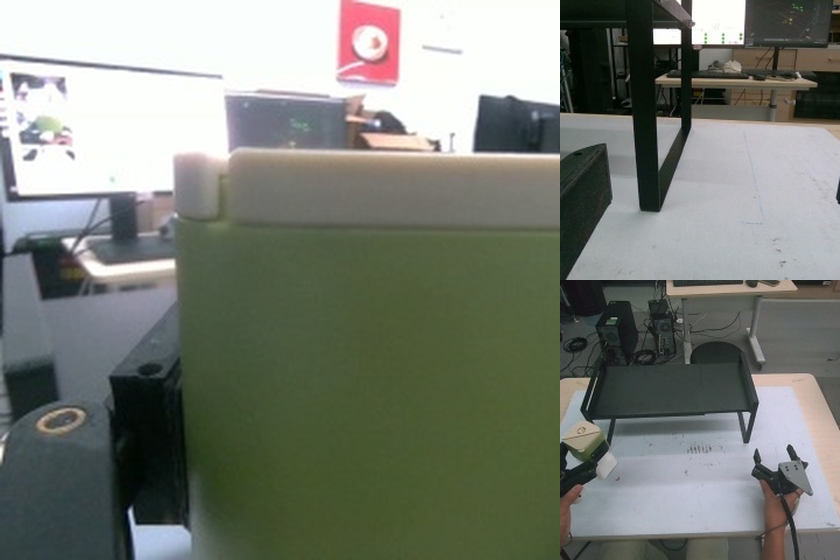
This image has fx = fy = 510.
So is pixel (435, 92) further from the camera than 6 feet, would you say?
Yes

Which is the more faraway one, the green container seen at (437, 386) or pixel (185, 126)?
pixel (185, 126)

what is distance between pixel (94, 47) and pixel (372, 507)
I need it in feet.
10.2

what is distance between pixel (185, 126) and the green container seen at (437, 386)
I need it in feet.
5.2

